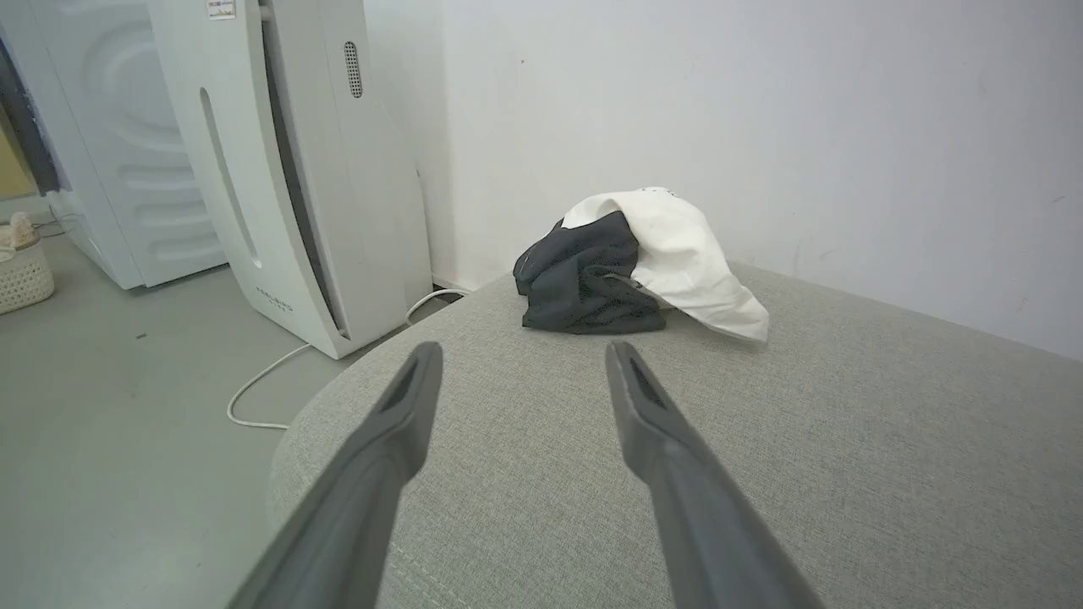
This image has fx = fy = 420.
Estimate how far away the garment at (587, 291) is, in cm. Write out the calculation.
Physical size: about 9.2 cm
Opposite edges: (576, 228), (595, 334)
Apparent size = sqrt((595 - 576)^2 + (334 - 228)^2) = 108 px
Depth = focal length * physical size / apparent size = 420 * 9.2 / 108 = 35.8 cm
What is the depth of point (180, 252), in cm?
120.5
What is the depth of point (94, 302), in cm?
116.3
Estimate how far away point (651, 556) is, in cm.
21.1
